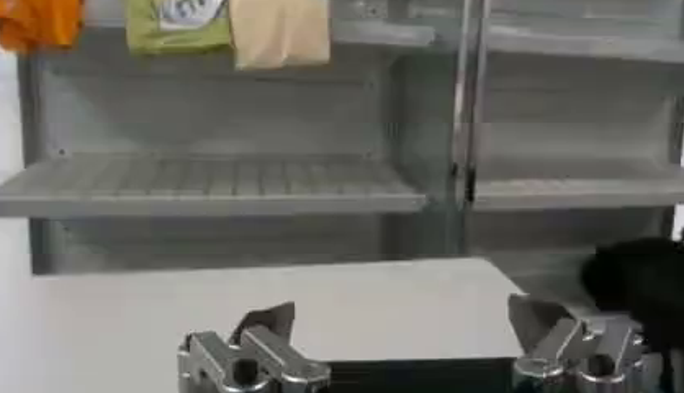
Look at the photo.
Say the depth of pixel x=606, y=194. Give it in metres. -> 1.31 m
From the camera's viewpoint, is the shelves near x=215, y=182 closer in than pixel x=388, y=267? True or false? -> false
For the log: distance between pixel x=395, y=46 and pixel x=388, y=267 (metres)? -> 0.67 m
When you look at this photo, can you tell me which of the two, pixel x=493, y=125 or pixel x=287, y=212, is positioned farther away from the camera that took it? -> pixel x=493, y=125
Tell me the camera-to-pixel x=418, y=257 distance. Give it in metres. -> 1.33 m
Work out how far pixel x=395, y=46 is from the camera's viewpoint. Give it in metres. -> 1.18 m
